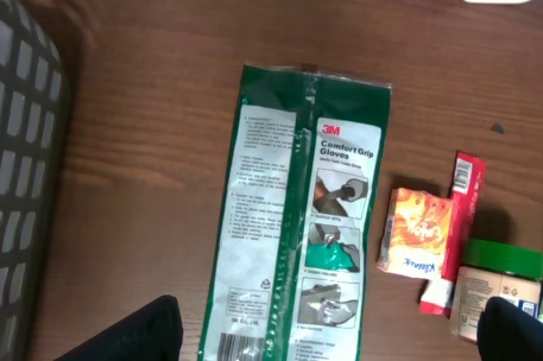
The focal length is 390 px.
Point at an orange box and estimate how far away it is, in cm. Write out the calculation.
Position in the image: (412, 252)
Endpoints: (408, 276), (424, 192)
Size in pixels = √((424 - 408)² + (276 - 192)²) = 86 px
Physical size ≈ 7.4 cm
Depth = focal length · physical size / size in pixels = 390 · 7.4 / 86 = 33.6 cm
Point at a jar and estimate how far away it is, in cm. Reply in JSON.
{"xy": [503, 266], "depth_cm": 31.0}
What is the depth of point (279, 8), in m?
0.368
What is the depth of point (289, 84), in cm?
35.4
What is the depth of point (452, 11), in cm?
39.7
